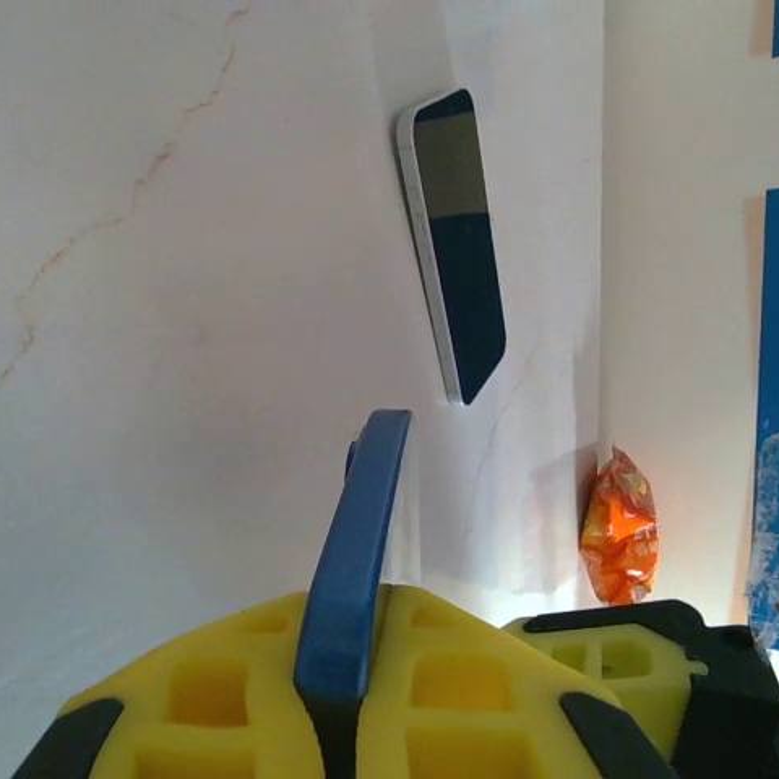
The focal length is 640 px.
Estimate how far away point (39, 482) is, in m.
0.148
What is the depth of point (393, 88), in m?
0.270
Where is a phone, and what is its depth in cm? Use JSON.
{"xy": [435, 133], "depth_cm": 28.3}
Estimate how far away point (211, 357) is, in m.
0.191
